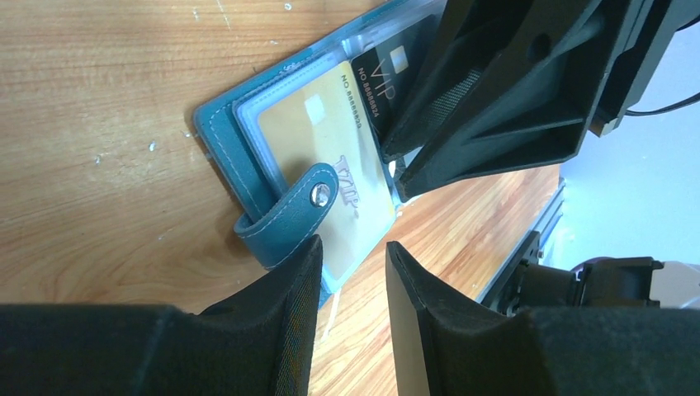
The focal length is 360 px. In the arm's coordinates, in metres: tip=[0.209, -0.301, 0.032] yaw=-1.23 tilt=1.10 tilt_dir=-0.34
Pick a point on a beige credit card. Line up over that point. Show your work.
Beige credit card: pixel (314, 125)
Going straight down, the gripper lands at: (329, 240)
Error right in the picture ≈ -0.011 m
Error up in the picture ≈ 0.049 m
Picture right, in the arm's axes = (cos(yaw), sin(yaw)) = (cos(-1.23), sin(-1.23)) = (0.334, -0.942)
Picture up, in the arm's axes = (-sin(yaw), cos(yaw)) = (0.942, 0.334)
Move = error right × picture right + error up × picture up = -0.011 × (0.334, -0.942) + 0.049 × (0.942, 0.334) = (0.042, 0.027) m
New position = tip + move = (0.209, -0.301) + (0.042, 0.027) = (0.251, -0.274) m
Distance to move = √(0.042² + 0.027²) = 0.050 m
Lined up already (within 0.02 m)? 0.050 ≥ 0.02, so no
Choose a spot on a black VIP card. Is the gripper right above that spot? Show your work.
Black VIP card: pixel (387, 66)
Going straight down, the gripper lands at: (329, 240)
Error right in the picture ≈ 0.032 m
Error up in the picture ≈ 0.081 m
Picture right, in the arm's axes = (cos(yaw), sin(yaw)) = (cos(-1.23), sin(-1.23)) = (0.334, -0.942)
Picture up, in the arm's axes = (-sin(yaw), cos(yaw)) = (0.942, 0.334)
Move = error right × picture right + error up × picture up = 0.032 × (0.334, -0.942) + 0.081 × (0.942, 0.334) = (0.087, -0.003) m
New position = tip + move = (0.209, -0.301) + (0.087, -0.003) = (0.296, -0.304) m
Distance to move = √(0.087² + (-0.003)²) = 0.087 m
Lined up (within 0.02 m)? 0.087 ≥ 0.02, so no
